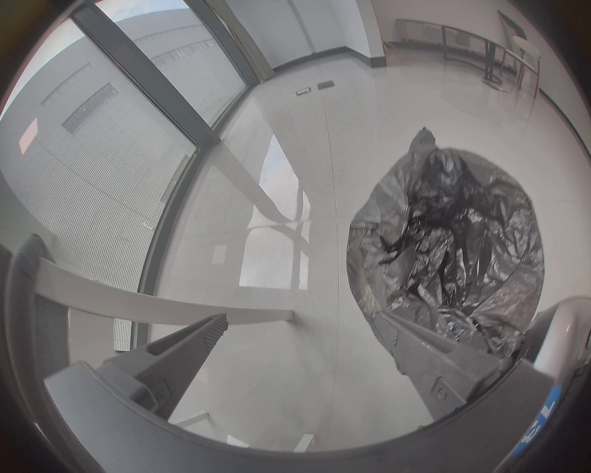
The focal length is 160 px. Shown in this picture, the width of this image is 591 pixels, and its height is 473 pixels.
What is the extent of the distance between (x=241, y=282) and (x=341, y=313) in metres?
0.298

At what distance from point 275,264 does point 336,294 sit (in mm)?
186

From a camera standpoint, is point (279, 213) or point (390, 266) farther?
point (279, 213)

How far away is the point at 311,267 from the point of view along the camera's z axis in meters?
0.403

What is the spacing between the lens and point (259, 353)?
0.355 metres

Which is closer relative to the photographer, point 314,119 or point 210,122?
point 314,119

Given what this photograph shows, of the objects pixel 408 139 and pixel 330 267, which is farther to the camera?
pixel 408 139

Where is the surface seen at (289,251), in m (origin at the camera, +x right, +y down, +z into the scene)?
(-0.017, 0.043, 0.445)

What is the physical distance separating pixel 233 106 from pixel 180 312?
187.9 cm

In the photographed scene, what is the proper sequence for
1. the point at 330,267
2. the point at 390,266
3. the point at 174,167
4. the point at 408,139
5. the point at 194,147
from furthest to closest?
the point at 194,147, the point at 174,167, the point at 408,139, the point at 330,267, the point at 390,266

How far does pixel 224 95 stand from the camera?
124.3cm

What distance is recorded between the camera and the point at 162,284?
0.612 metres

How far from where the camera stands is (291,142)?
66.3cm

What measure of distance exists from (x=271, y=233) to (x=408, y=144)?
0.564m

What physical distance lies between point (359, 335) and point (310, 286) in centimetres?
16.0

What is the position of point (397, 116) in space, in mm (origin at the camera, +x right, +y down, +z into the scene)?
(435, -513, 506)

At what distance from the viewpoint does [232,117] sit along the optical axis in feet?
3.973

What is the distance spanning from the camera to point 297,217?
0.481m

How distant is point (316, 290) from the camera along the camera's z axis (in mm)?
375

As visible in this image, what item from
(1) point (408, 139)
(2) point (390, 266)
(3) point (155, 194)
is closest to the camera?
(2) point (390, 266)

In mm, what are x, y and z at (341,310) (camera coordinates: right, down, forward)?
(104, 168, 335)

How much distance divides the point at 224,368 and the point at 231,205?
58.0cm

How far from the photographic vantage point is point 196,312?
0.145 meters
